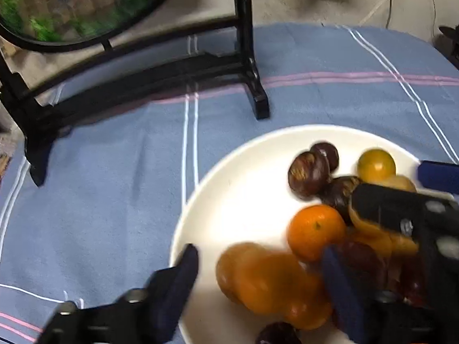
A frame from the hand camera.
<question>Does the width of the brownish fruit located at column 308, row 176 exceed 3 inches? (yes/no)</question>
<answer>No.</answer>
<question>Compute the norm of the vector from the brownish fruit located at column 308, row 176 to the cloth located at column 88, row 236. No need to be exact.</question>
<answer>9 inches.</answer>
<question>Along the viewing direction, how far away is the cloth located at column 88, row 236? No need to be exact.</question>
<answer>8 inches.</answer>
